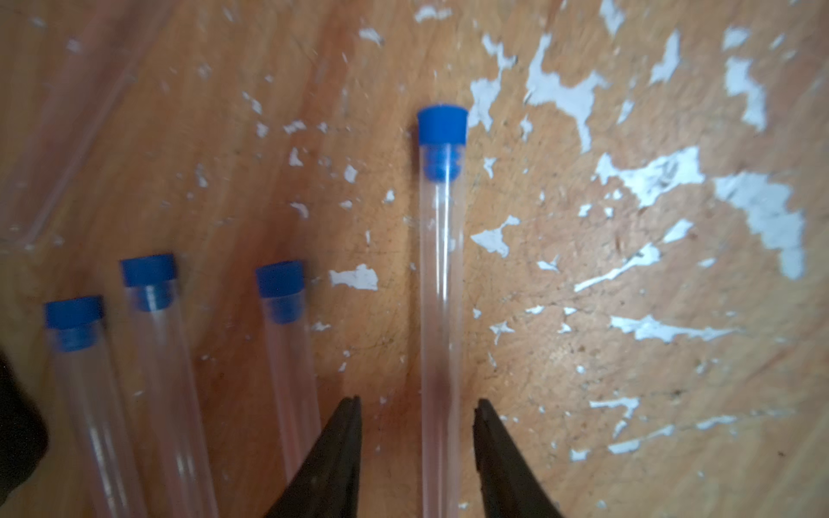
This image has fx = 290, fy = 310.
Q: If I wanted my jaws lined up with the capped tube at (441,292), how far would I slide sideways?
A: right by 0.3in
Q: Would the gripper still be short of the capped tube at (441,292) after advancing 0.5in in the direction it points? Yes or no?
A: yes
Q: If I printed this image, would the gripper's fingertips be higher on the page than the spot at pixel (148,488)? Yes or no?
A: yes
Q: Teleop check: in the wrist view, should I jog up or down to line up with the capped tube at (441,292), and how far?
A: up by 1.0in
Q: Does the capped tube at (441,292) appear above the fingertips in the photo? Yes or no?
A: yes
